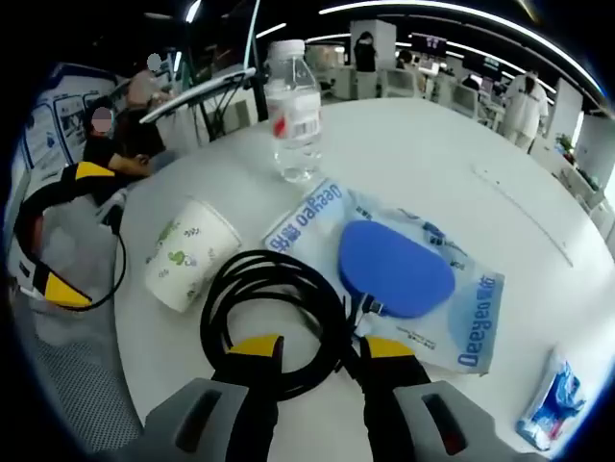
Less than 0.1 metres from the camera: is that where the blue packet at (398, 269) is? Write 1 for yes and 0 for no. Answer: 0
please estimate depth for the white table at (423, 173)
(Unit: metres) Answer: I'd say 0.260 metres.
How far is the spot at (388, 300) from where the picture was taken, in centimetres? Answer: Close to 13.6 centimetres.
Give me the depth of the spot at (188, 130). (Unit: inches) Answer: Approximately 47.7 inches.
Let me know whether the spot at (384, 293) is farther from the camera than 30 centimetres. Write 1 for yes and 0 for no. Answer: 0
